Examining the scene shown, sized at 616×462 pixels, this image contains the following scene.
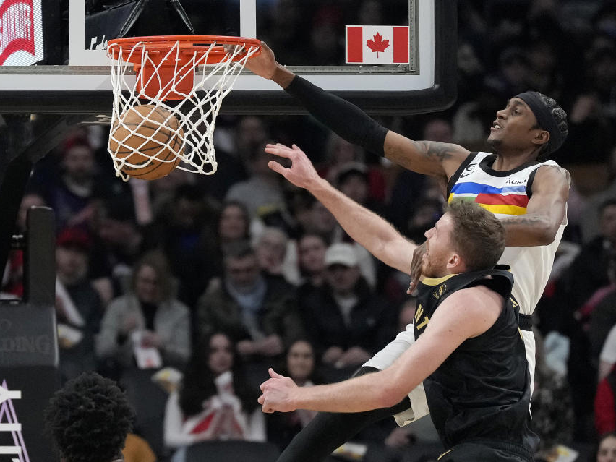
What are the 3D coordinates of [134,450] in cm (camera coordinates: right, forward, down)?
(-103, 1393, 131)

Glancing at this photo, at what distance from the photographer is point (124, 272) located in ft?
52.0

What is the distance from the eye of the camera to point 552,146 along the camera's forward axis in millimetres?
9068

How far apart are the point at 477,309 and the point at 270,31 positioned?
8.81 meters

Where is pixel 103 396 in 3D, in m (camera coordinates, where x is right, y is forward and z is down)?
(-0.65, 7.40, 0.53)

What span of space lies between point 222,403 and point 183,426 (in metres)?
0.29

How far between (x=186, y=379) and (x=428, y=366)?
7.90m

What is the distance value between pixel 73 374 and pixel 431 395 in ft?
24.7

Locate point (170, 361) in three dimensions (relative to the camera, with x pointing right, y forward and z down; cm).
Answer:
(-88, 1505, 84)

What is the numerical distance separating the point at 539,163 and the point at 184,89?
1505 mm

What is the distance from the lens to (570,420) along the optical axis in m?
14.9

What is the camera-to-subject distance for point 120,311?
15.3m

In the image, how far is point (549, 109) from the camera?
894 cm

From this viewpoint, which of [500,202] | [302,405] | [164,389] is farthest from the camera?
[164,389]

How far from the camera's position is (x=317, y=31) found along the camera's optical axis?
15109 millimetres

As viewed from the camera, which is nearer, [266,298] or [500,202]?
[500,202]

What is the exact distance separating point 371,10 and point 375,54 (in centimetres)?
153

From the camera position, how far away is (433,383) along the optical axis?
24.3ft

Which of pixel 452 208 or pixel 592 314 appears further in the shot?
pixel 592 314

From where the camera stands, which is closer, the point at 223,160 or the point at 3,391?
the point at 3,391

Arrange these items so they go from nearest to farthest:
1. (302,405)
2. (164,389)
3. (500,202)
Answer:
1. (302,405)
2. (500,202)
3. (164,389)

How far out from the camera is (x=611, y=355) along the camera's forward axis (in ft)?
50.6

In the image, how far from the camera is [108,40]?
9.60m
